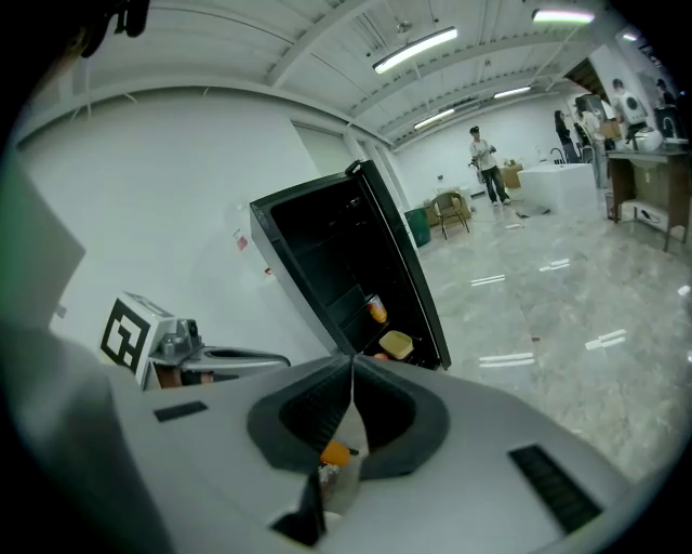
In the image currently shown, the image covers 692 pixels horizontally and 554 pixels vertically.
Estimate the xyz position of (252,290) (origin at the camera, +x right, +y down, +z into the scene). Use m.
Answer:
(-0.623, 0.090, 0.956)

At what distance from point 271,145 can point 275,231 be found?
152.3cm

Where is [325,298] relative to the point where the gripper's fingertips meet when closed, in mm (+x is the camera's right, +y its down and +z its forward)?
(-103, 49, 651)

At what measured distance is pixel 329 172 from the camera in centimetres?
216.2

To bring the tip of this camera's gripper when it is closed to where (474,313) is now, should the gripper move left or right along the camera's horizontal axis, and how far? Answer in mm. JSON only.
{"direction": "right", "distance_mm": 886}

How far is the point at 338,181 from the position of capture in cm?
47.0

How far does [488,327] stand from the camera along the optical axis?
81.6 cm

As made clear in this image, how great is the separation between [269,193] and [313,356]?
130.4 centimetres

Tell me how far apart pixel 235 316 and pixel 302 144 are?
1.89 metres

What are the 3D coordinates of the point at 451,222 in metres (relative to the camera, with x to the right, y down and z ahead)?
(2.077, -1.105, 2.922)

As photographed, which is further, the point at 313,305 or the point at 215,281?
the point at 215,281

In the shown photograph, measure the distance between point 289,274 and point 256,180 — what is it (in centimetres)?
118.2

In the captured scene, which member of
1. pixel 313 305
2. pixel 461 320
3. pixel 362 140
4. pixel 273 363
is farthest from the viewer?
pixel 362 140

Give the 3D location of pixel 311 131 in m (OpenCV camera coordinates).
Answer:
(-0.585, -2.266, 2.017)

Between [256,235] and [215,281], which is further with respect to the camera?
[215,281]

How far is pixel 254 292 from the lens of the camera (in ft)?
3.17

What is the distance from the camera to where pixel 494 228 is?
183.1cm

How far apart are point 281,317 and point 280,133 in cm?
181.5

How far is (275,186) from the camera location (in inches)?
47.47

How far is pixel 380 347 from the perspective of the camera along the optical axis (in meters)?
0.80

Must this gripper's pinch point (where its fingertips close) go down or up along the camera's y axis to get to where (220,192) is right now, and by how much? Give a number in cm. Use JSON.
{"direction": "up", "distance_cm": 62.4}

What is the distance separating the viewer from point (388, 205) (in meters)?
0.51

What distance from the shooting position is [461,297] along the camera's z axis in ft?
3.88

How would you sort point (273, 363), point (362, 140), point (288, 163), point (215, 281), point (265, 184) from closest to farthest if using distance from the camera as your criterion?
point (273, 363) < point (215, 281) < point (265, 184) < point (288, 163) < point (362, 140)

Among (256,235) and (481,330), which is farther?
(481,330)

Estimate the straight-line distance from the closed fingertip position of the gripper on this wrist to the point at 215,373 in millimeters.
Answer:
109

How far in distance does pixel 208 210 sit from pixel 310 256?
0.79 metres
